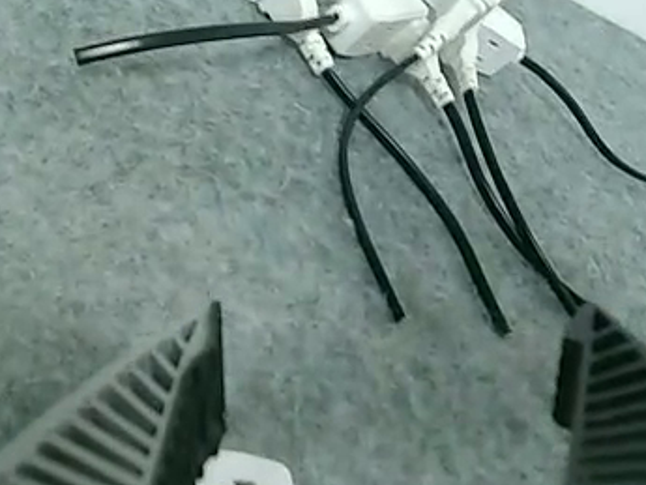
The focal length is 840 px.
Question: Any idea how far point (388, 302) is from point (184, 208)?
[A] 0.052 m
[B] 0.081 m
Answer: B

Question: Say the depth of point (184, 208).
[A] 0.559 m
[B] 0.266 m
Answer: B

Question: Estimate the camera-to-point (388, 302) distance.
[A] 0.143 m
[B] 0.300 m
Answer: B

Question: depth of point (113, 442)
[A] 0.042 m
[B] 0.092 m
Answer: B

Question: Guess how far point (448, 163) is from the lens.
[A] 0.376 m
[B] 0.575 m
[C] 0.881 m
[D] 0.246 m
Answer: A

